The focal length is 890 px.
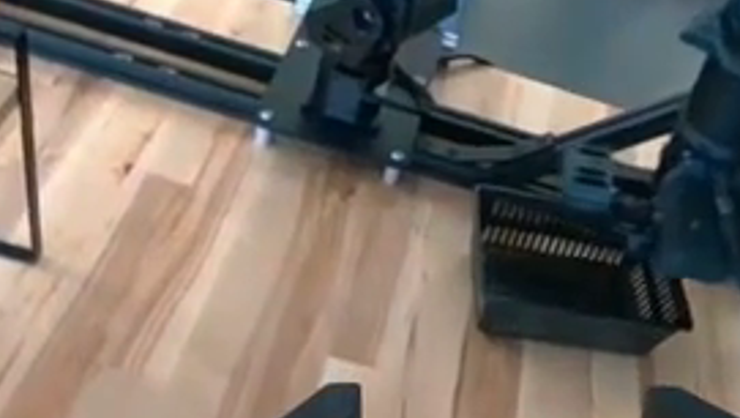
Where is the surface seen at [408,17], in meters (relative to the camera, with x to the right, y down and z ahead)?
(0.031, -0.142, 0.676)

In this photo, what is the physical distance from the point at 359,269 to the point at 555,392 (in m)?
0.166

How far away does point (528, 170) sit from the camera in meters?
0.707

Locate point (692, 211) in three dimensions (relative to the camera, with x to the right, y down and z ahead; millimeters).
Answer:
(214, 2, 573)

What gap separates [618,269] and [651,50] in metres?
2.203

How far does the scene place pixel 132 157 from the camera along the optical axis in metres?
0.680

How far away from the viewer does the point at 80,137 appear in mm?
683

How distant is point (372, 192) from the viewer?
0.709 meters

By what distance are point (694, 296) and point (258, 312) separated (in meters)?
0.356

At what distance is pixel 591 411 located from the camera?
0.596 meters

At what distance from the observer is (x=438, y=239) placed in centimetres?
68.6

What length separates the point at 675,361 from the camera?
645 mm

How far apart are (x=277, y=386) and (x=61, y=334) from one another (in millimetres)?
136

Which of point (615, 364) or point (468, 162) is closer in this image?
point (615, 364)

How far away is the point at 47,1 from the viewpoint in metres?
0.759

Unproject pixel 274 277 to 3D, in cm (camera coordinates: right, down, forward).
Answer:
(-6.5, 4.9, 62.4)

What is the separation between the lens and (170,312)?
0.585 meters

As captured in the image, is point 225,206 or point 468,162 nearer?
point 225,206

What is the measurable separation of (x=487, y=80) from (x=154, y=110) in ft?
1.024

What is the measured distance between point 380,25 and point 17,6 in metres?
0.309
